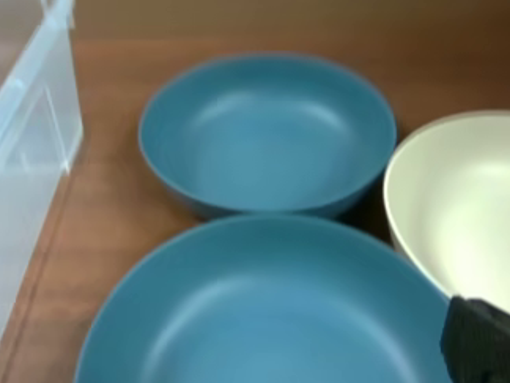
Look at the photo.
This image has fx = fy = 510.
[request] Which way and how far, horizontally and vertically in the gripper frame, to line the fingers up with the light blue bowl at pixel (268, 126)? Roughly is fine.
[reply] right 2in, down 5in
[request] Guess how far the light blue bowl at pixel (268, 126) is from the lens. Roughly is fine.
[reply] 18in
